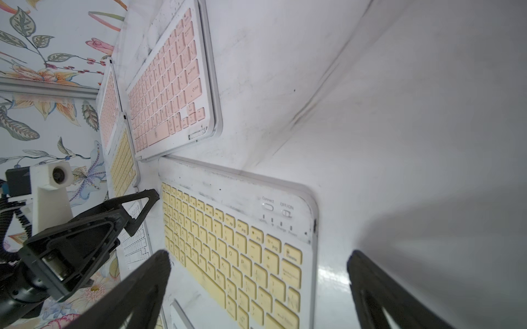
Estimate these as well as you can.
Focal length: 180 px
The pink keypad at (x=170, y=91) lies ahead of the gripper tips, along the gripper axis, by 6.3 in.
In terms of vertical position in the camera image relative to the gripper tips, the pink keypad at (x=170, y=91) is further up.
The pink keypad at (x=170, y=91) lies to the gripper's left.
